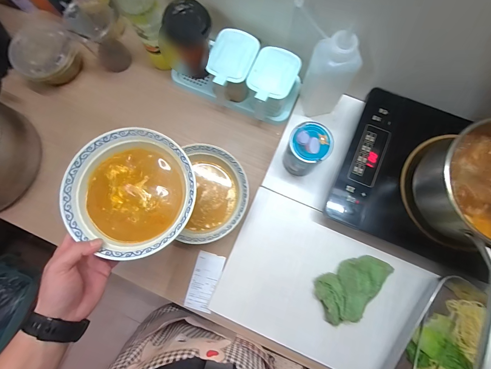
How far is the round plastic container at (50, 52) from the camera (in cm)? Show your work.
Opposite edges: (8, 54), (81, 55)
Real size ≈ 16.2 cm
Apparent size = √((81 - 8)² + (55 - 54)²) = 73 px
Focal length ≈ 250 px
Distance from the camera = focal length × real size / apparent size = 250 × 16.2 / 73 = 55.5 cm
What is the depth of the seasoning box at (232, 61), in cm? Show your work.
Opposite edges: (241, 30), (221, 104)
Real size ≈ 15.9 cm
Apparent size = √((241 - 221)² + (104 - 30)²) = 77 px
Distance from the camera = focal length × real size / apparent size = 250 × 15.9 / 77 = 51.6 cm
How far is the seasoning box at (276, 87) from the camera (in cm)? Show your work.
Opposite edges: (288, 50), (255, 117)
Real size ≈ 15.4 cm
Apparent size = √((288 - 255)² + (117 - 50)²) = 75 px
Distance from the camera = focal length × real size / apparent size = 250 × 15.4 / 75 = 51.3 cm
